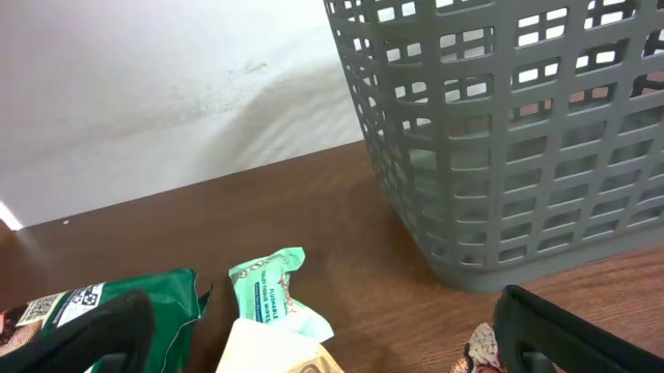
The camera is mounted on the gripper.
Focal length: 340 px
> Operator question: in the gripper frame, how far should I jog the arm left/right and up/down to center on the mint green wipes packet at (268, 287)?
The in-plane displacement from the gripper axis to the mint green wipes packet at (268, 287) amounts to 5.5 cm left and 13.1 cm down.
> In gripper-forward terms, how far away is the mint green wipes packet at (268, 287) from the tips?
That'd be 15.0 cm.
